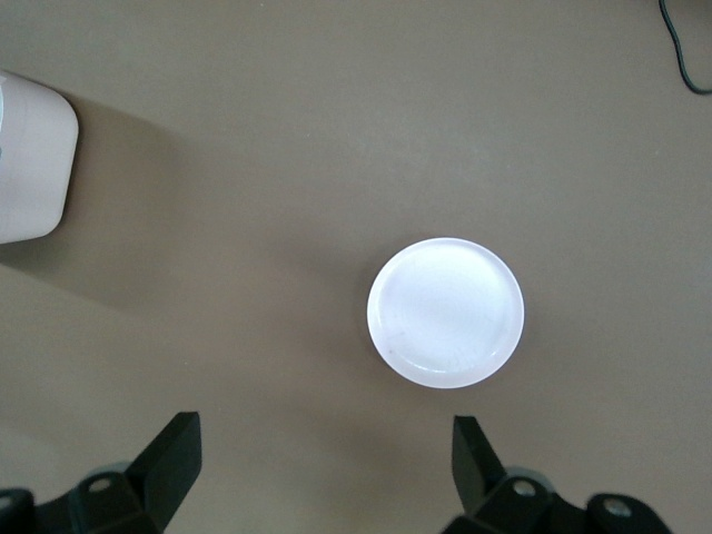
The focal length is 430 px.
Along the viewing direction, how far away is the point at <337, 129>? about 52.0 cm
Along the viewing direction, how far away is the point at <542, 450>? about 54.2 cm
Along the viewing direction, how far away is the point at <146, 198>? about 56.6 cm
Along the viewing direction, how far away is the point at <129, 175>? about 56.5 cm
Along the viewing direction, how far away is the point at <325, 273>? about 54.8 cm
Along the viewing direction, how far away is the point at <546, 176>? about 49.5 cm
